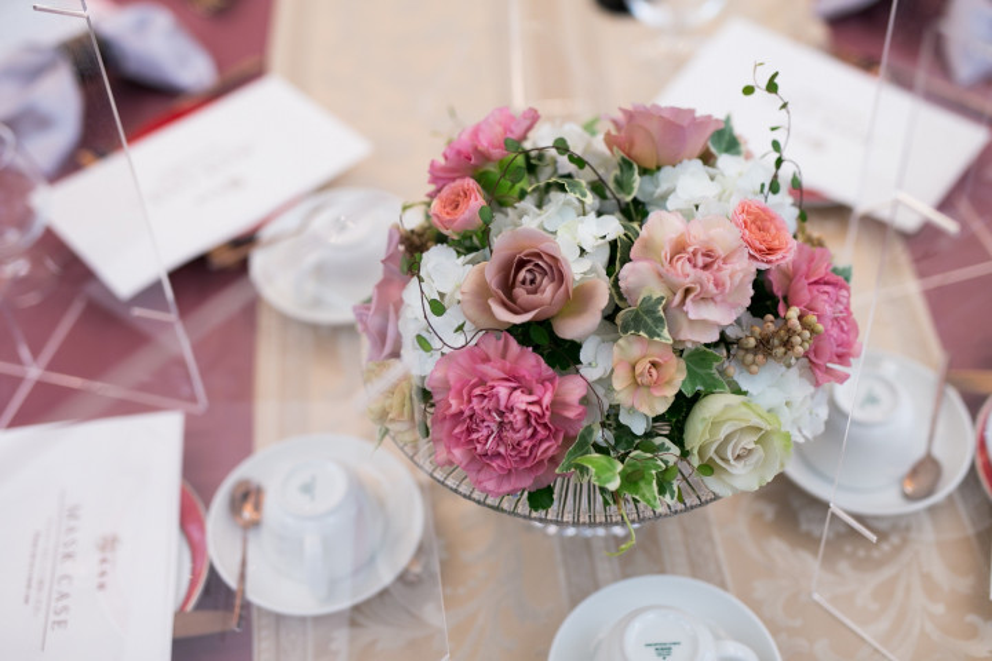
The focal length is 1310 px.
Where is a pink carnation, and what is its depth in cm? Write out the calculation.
Position in the image: (503, 415)
Endpoints: (447, 354), (554, 478)
Size in pixels = sqrt((554 - 447)^2 + (478 - 354)^2) = 164 px
Physical size: about 8.9 cm
Depth = focal length * physical size / size in pixels = 1310 * 8.9 / 164 = 71.1 cm
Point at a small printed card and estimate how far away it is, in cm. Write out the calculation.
Position in the image: (832, 120)
Endpoints: (692, 59), (959, 175)
Size in pixels = sqrt((959 - 692)^2 + (175 - 59)^2) = 291 px
Physical size: about 23.7 cm
Depth = focal length * physical size / size in pixels = 1310 * 23.7 / 291 = 106.7 cm
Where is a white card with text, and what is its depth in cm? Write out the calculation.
Position in the image: (201, 182)
Endpoints: (69, 245), (336, 119)
Size in pixels = sqrt((336 - 69)^2 + (245 - 119)^2) = 295 px
Physical size: about 24.1 cm
Depth = focal length * physical size / size in pixels = 1310 * 24.1 / 295 = 107.0 cm
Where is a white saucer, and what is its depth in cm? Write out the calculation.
Position in the image: (342, 591)
Endpoints: (212, 561), (419, 492)
Size in pixels = sqrt((419 - 212)^2 + (561 - 492)^2) = 218 px
Physical size: about 14.4 cm
Depth = focal length * physical size / size in pixels = 1310 * 14.4 / 218 = 86.5 cm
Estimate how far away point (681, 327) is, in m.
0.715
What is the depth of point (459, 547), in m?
0.877
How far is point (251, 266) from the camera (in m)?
1.025
